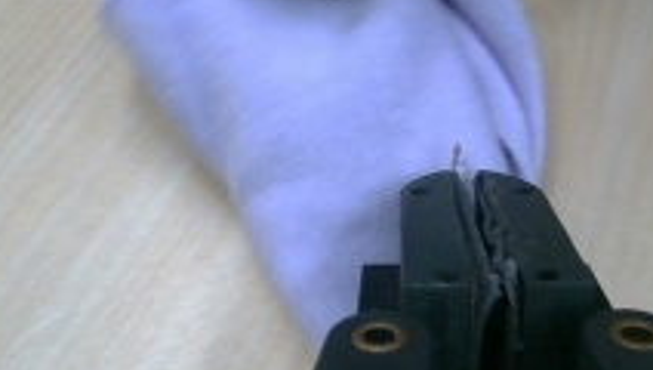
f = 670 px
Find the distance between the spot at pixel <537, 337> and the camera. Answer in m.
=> 0.069 meters
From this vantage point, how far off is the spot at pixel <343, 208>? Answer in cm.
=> 9.6 centimeters
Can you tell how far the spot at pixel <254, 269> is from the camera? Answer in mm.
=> 127 millimeters
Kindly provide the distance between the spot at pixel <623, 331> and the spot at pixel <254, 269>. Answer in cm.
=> 7.5 centimeters
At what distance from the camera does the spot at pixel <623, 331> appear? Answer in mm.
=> 65 millimeters
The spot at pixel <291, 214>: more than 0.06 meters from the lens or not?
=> yes
